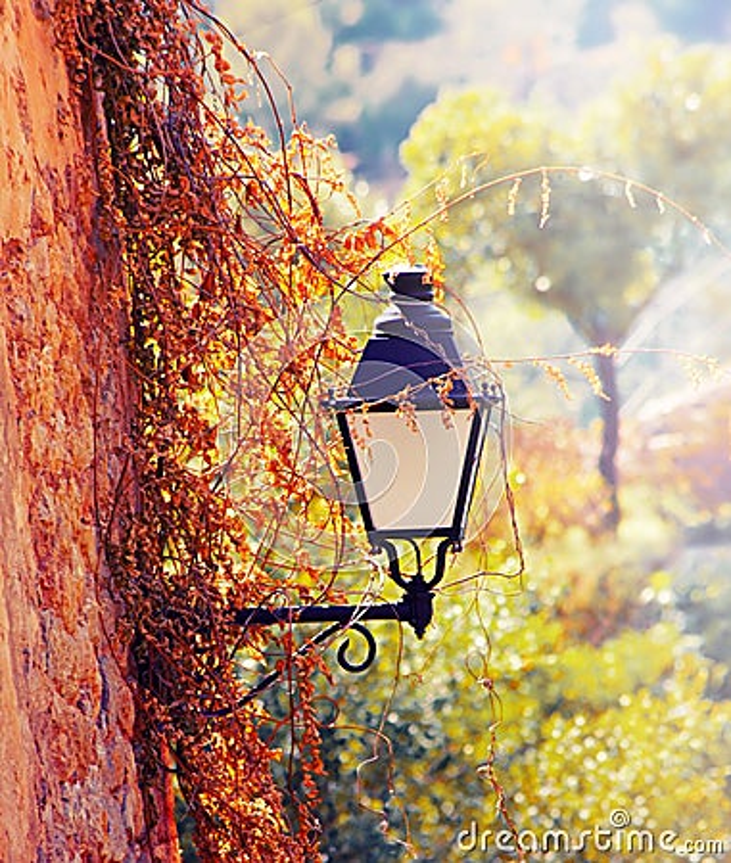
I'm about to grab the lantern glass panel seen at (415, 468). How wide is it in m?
0.32 m
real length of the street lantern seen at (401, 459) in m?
0.97 m
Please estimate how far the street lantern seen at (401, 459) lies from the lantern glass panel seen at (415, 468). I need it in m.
0.04 m
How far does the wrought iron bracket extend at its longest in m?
0.59 m
